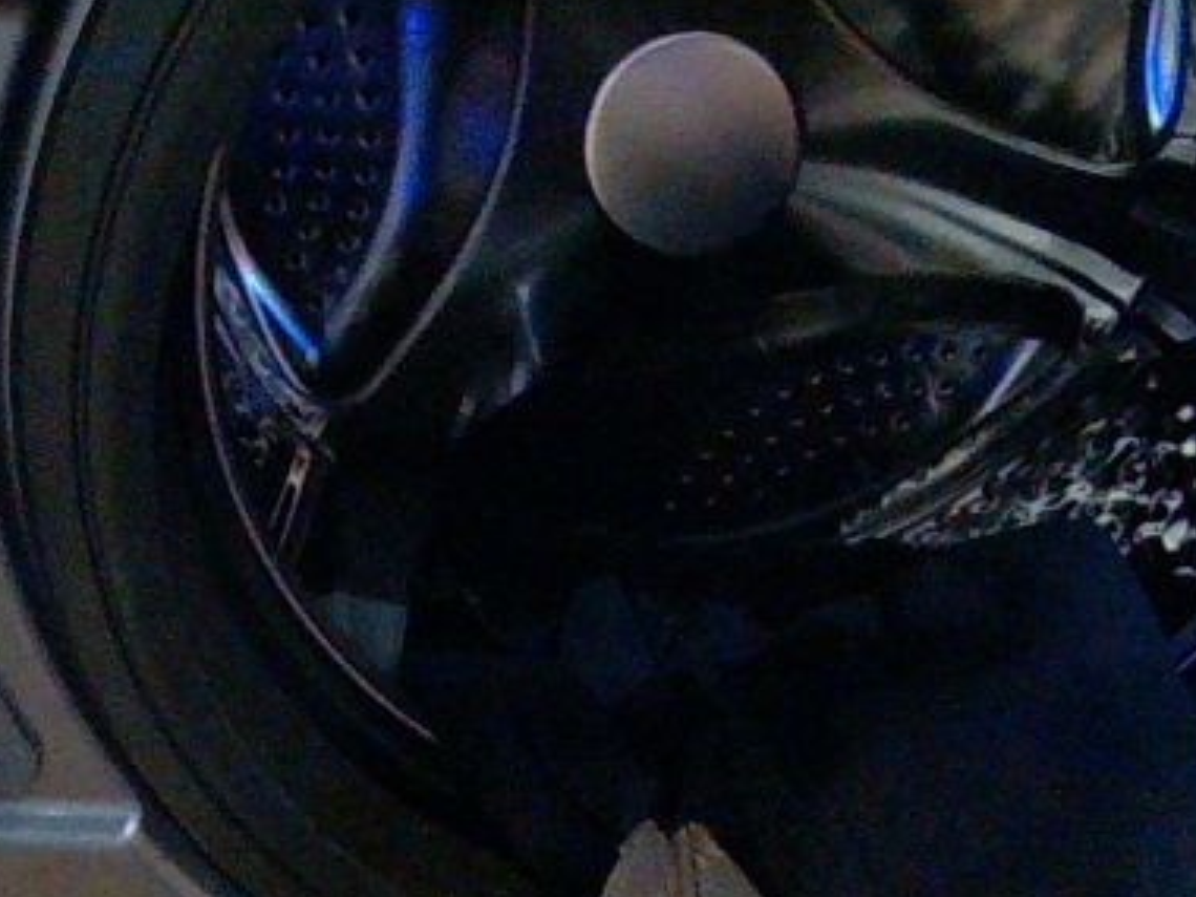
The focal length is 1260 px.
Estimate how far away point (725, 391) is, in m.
0.713
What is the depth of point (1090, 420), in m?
0.688
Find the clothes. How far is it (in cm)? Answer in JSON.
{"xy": [974, 807], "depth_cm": 32.4}
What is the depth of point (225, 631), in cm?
30.0
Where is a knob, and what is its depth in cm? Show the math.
Pixel: (690, 143)
Endpoints: (592, 192), (787, 95)
Apparent size = √((787 − 592)² + (192 − 95)²) = 218 px
Physical size ≈ 10.7 cm
Depth = focal length × physical size / apparent size = 1260 × 10.7 / 218 = 61.8 cm
